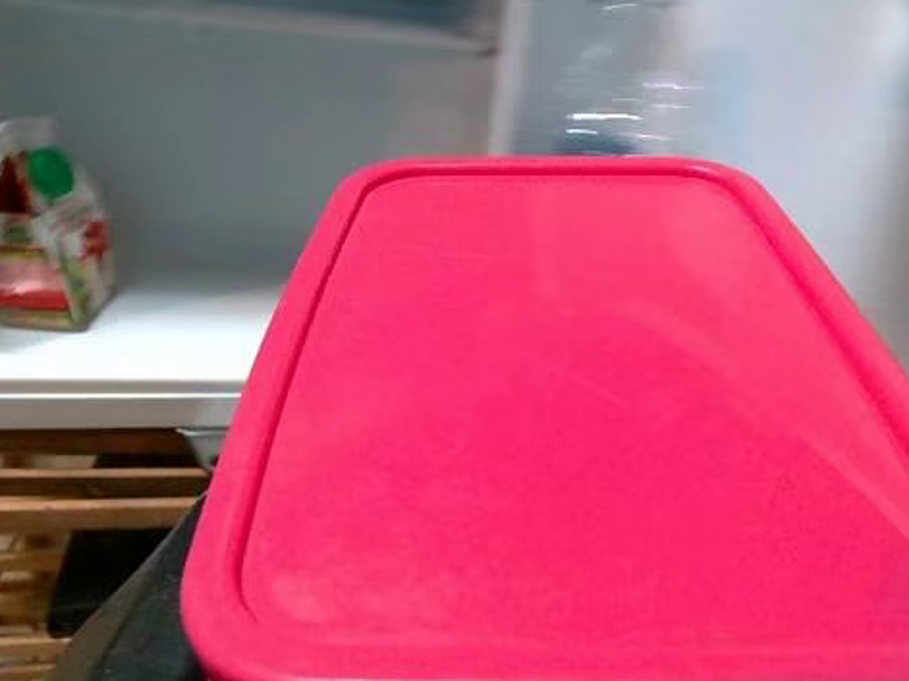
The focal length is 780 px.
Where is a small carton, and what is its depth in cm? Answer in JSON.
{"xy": [35, 245], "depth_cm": 46.0}
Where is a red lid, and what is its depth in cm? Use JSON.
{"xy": [616, 456], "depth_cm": 6.3}
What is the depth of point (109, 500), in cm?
41.3
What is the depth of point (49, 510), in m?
0.403
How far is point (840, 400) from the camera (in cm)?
6.6
